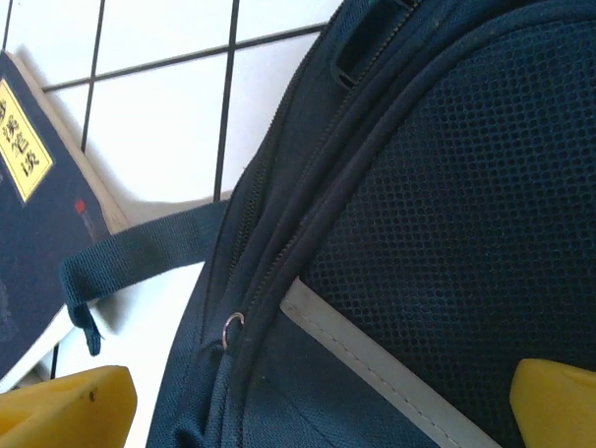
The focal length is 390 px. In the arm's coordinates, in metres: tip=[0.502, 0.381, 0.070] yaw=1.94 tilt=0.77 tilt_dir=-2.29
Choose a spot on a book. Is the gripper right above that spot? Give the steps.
Book: at (57, 209)
Spot straight below the gripper: (380, 362)
Error right in the picture: about -0.165 m
Error up in the picture: about 0.075 m
Picture right, in the arm's axes = (cos(yaw), sin(yaw)) = (cos(1.94), sin(1.94)) = (-0.361, 0.933)
Picture up, in the arm's axes = (-sin(yaw), cos(yaw)) = (-0.933, -0.361)
Move = error right * picture right + error up * picture up = -0.165 * (-0.361, 0.933) + 0.075 * (-0.933, -0.361) = (-0.010, -0.181) m
Target = tip + move = (0.502, 0.381) + (-0.010, -0.181) = (0.492, 0.200) m
Length of the move = sqrt((-0.010)^2 + (-0.181)^2) = 0.181 m
Lined up (within 0.02 m)? 0.181 >= 0.02, so no
